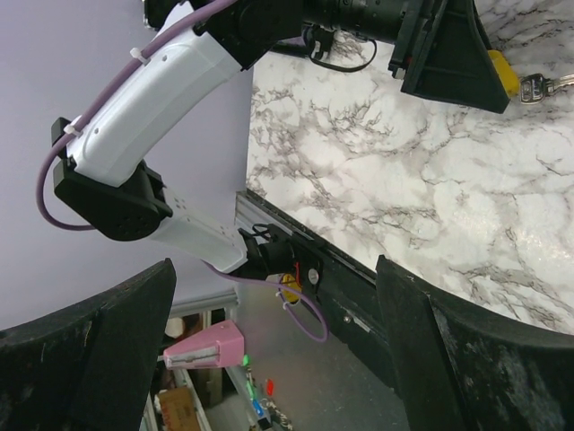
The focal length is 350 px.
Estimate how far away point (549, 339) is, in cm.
6.1
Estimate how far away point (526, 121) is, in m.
0.320
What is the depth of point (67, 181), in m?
0.315
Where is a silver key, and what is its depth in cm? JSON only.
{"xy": [536, 87], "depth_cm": 30.9}
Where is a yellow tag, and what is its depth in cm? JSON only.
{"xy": [507, 72], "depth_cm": 31.9}
